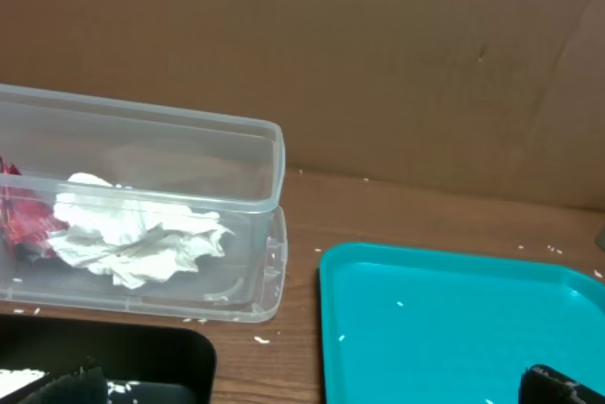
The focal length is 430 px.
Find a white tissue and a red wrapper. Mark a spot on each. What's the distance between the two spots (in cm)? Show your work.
White tissue: pixel (136, 240), depth ≈ 31.8 cm
Red wrapper: pixel (27, 220), depth ≈ 30.6 cm
Offset in the image plane ≈ 7.5 cm
Depth offset = 31.8 - 30.6 = 1.2 cm
Distance = √(offset in the image plane² + depth offset²) = √(7.5² + 1.2²) = 7.6 cm
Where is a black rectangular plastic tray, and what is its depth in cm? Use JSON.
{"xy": [157, 356], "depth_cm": 26.8}
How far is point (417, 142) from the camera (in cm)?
60.7
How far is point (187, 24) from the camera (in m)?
0.532
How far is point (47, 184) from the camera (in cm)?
27.9
